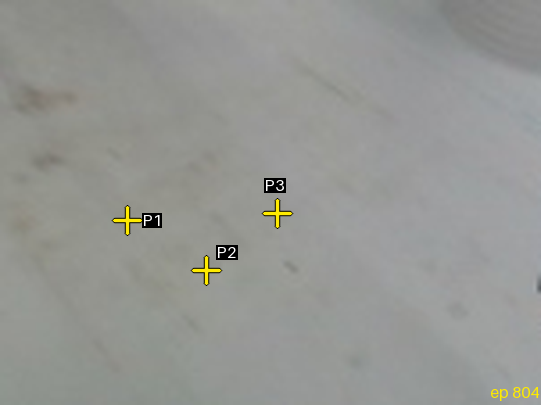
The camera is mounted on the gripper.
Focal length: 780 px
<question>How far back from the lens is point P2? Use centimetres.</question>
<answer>21.5 cm</answer>
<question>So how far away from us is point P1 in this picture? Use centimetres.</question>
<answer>22.5 cm</answer>
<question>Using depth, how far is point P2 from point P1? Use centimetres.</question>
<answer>2.9 cm</answer>
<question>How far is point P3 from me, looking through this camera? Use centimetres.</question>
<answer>23.2 cm</answer>
